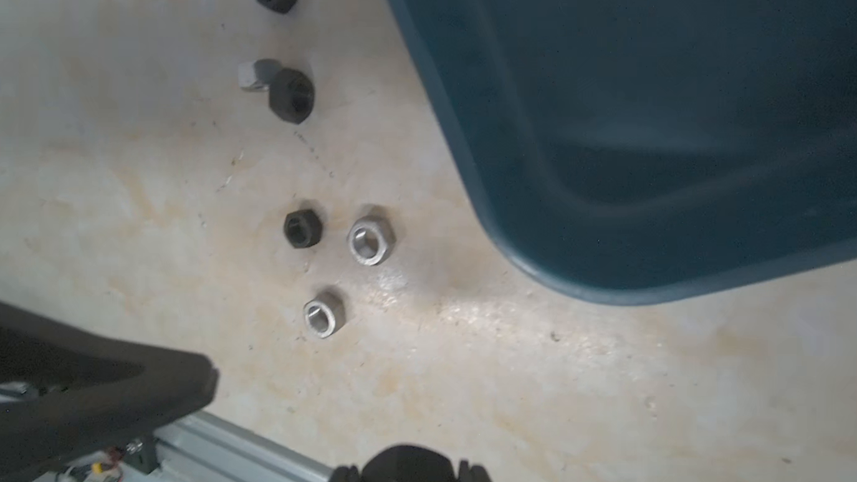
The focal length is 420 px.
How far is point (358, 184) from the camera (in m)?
0.24
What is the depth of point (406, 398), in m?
0.27
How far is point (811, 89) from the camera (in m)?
0.15
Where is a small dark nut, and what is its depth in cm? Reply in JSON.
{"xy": [303, 225], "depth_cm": 25.8}
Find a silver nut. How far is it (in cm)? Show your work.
Position in the image: (369, 238)
Edges: (349, 249), (392, 231)
Apparent span = √((392 - 349)² + (249 - 231)²) = 47 px
Real span ≈ 2.8 cm
Distance from the camera = focal length · real span / apparent span = 420 · 2.8 / 47 = 25.0 cm
